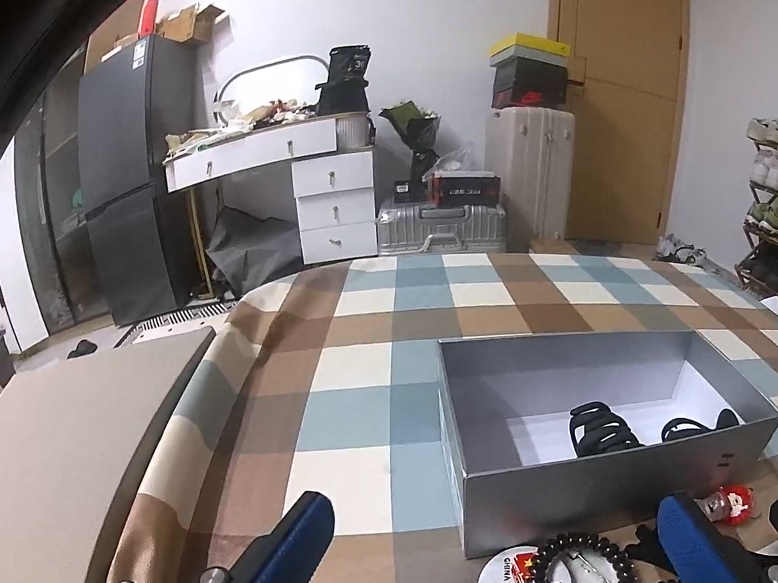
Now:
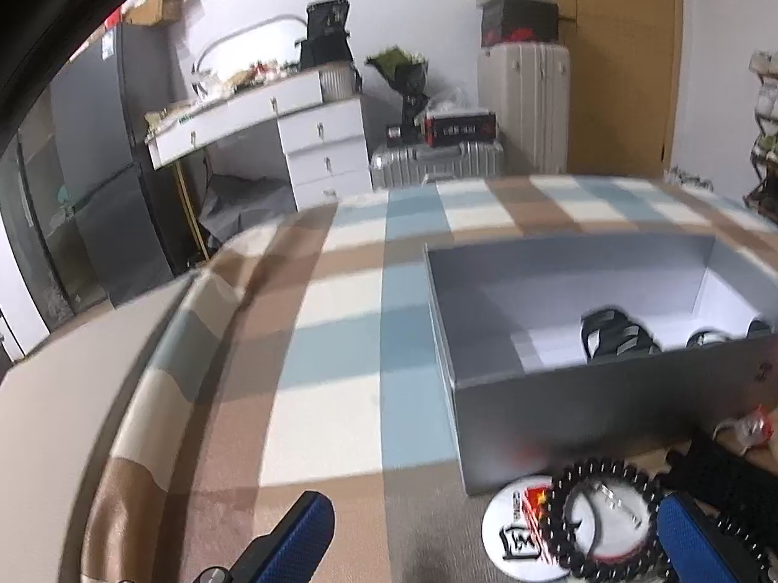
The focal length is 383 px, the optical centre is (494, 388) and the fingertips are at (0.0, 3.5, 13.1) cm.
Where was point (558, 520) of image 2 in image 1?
[541, 582]
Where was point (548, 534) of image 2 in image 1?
out of view
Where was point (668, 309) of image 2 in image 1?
[648, 397]
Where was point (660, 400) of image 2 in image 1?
[633, 485]
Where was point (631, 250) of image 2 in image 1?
[619, 348]
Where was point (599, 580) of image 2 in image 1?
out of view
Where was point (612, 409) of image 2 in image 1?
[592, 492]
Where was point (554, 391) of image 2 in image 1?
[543, 479]
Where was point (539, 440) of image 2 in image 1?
[529, 517]
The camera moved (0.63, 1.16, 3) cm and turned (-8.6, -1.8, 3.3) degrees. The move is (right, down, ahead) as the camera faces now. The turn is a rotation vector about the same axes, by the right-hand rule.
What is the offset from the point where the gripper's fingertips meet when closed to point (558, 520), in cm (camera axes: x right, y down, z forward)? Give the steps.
In image 1: (541, 582)
Lens distortion: too large to triangulate
Depth ≈ 12.9 cm
Right of the camera ≈ 2.3 cm
Down from the camera ≈ 4.7 cm
Offset = (right, down, depth) - fingertips = (2.3, 4.7, 12.9) - (0.0, 3.5, 13.1) = (2.3, 1.2, -0.2) cm
Would the fingertips close on that exact spot? maybe
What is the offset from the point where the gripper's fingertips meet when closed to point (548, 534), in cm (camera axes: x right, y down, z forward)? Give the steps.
In image 1: out of view, so can't triangulate
Depth ≈ 12.5 cm
Right of the camera ≈ 1.9 cm
Down from the camera ≈ 5.0 cm
Offset = (right, down, depth) - fingertips = (1.9, 5.0, 12.5) - (0.0, 3.5, 13.1) = (1.9, 1.5, -0.6) cm
Would the fingertips close on that exact spot? maybe
